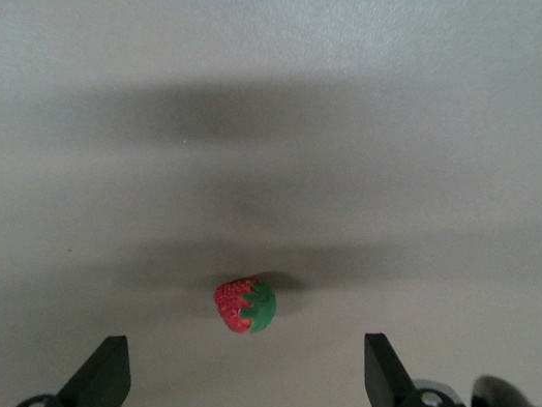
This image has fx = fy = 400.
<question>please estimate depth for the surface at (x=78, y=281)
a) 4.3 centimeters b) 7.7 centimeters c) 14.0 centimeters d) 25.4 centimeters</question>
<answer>d</answer>
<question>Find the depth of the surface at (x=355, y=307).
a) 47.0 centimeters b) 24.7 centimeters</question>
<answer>b</answer>
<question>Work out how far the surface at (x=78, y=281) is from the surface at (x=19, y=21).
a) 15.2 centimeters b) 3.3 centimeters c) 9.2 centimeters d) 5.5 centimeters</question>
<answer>a</answer>
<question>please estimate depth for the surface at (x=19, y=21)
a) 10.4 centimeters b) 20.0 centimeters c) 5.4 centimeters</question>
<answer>b</answer>
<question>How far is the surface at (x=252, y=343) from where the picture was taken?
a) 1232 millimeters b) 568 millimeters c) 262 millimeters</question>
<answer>c</answer>
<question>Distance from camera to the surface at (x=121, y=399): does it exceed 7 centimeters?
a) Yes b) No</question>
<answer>a</answer>
